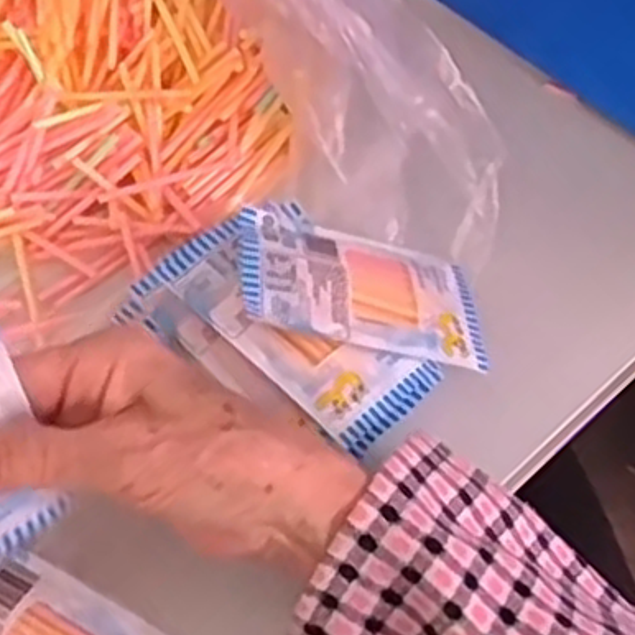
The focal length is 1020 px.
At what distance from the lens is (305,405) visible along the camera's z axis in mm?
383

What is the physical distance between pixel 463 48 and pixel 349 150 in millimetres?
105

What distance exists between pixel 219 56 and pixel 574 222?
0.645 feet

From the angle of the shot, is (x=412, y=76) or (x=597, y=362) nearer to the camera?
(x=412, y=76)

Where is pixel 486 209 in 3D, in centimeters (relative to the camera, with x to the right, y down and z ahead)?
(7.5, -4.8, 44.5)

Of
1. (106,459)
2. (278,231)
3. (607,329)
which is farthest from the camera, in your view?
(607,329)

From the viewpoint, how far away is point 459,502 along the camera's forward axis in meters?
0.36

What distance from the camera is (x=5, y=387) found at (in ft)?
1.07

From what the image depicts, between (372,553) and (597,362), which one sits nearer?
(372,553)

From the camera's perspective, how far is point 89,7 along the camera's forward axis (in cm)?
46.3

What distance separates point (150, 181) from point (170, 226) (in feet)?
0.08

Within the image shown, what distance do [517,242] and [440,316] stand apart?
13.4 cm

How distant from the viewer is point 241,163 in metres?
0.45

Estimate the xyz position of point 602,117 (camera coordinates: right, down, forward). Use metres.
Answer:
(0.142, -0.099, 0.496)

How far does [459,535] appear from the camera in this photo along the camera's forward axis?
1.121 feet

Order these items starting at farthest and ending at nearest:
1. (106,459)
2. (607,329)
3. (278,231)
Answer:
(607,329)
(278,231)
(106,459)

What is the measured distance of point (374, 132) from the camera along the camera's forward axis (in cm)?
44.6

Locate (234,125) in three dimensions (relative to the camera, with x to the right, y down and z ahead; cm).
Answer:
(-3.7, -8.6, 45.6)

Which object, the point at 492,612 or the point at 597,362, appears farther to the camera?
the point at 597,362

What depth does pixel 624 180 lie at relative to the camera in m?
0.50

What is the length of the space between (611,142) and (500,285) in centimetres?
9.5

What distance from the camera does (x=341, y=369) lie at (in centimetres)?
38.9

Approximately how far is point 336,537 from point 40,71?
0.26m
